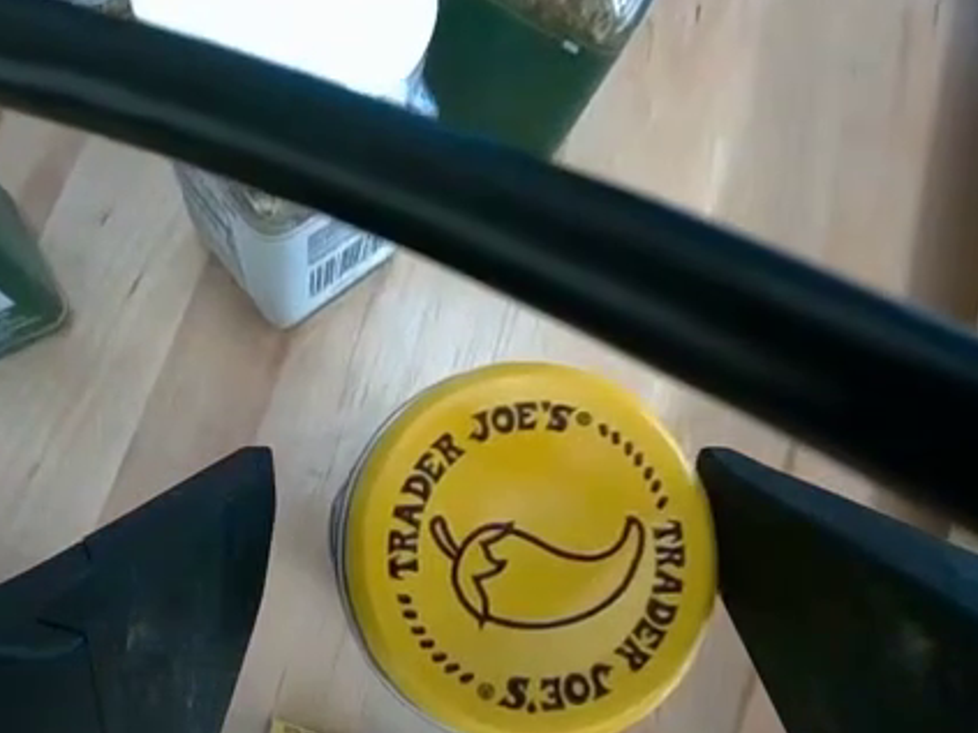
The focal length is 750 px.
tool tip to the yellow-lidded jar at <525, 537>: 1.7 cm.
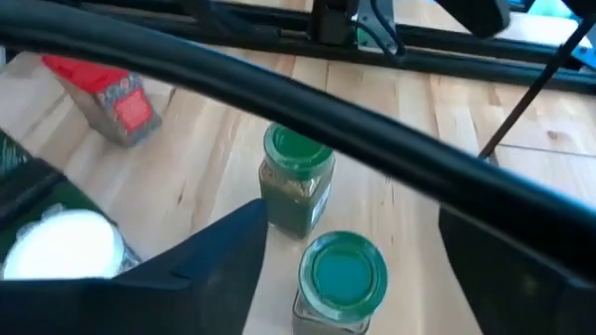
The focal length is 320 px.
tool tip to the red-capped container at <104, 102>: 25.5 cm.
